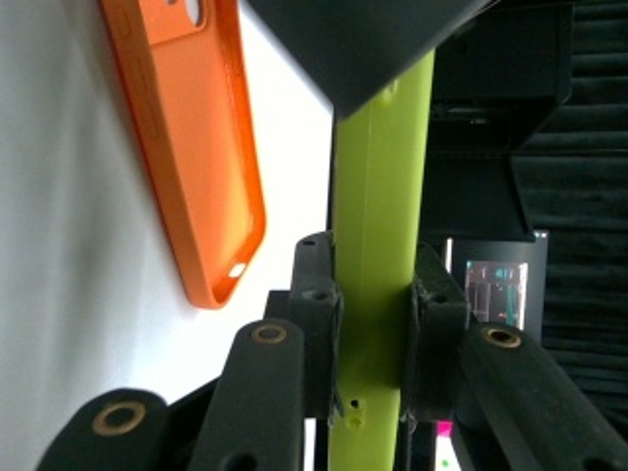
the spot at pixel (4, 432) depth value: 10.6 cm
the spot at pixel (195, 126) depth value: 18.7 cm
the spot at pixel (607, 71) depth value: 180.3 cm
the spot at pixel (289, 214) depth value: 34.4 cm
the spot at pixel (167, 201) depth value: 15.9 cm
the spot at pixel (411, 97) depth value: 7.1 cm
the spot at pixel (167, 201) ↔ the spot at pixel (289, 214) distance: 18.9 cm
